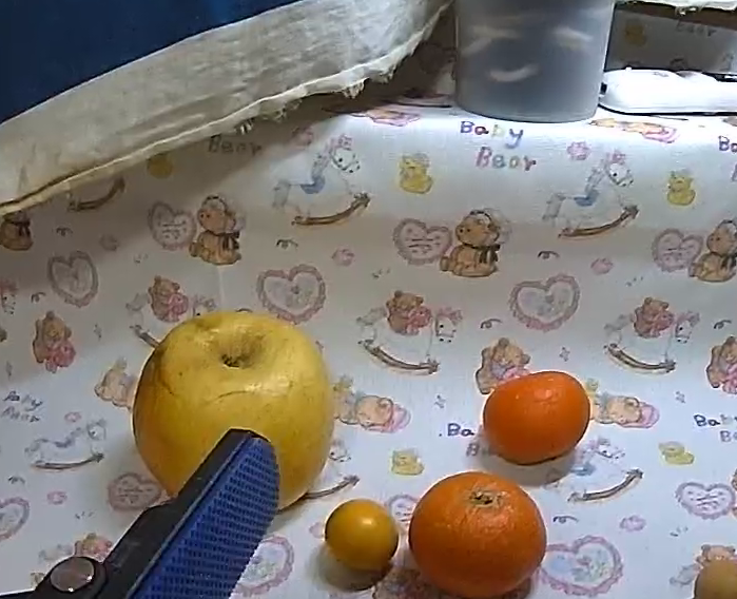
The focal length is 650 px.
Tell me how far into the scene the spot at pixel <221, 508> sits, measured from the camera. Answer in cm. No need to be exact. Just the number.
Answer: 10
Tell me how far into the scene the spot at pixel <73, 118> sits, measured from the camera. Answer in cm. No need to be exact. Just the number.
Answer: 27
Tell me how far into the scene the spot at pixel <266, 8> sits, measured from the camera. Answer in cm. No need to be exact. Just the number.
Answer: 26
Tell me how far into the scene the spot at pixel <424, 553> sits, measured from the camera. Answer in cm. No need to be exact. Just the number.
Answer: 22
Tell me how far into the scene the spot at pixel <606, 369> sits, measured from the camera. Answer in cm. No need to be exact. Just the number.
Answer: 34
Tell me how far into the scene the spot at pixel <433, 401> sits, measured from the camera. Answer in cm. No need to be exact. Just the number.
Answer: 34
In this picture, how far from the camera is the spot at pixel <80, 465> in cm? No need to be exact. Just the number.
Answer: 30
